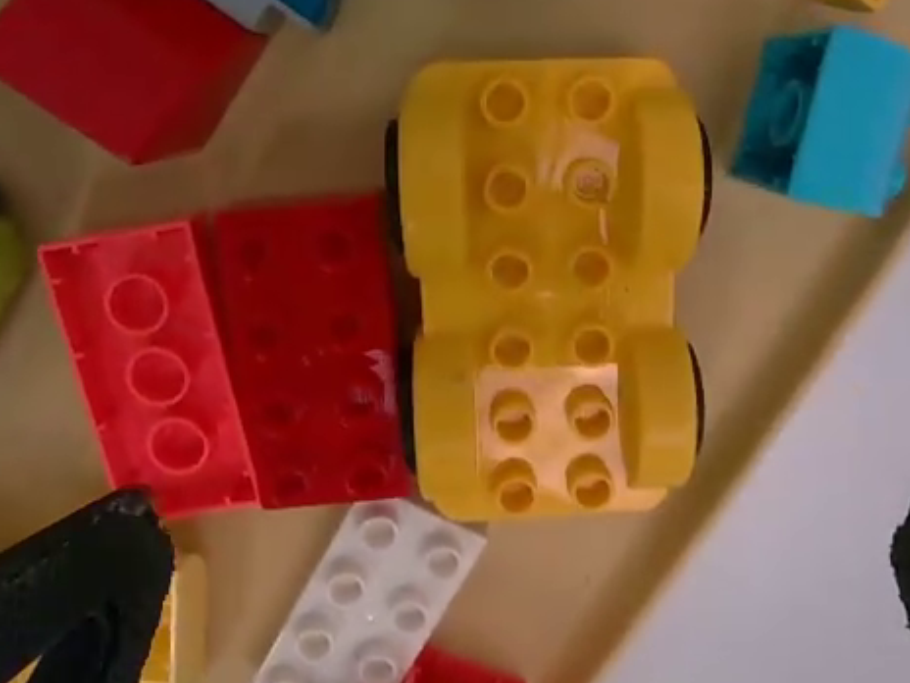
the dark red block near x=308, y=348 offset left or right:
Left 4 centimetres.
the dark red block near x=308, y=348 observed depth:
15 centimetres.
